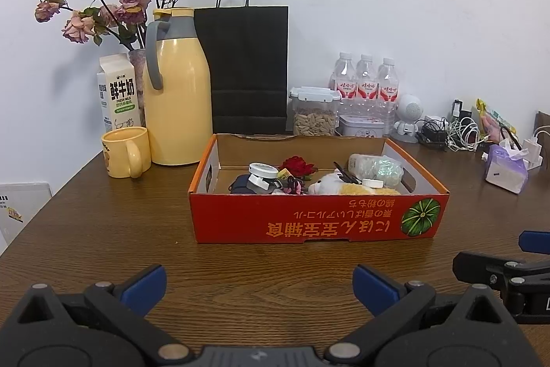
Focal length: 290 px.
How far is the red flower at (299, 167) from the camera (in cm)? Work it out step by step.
Real size ≈ 5.1 cm
Edge pixels: (284, 160), (312, 173)
Size in pixels = √((312 - 284)² + (173 - 160)²) = 31 px
Distance from the camera = focal length × real size / size in pixels = 290 × 5.1 / 31 = 47.7 cm
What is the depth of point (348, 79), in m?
0.704
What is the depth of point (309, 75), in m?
0.728
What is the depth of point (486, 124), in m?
0.707
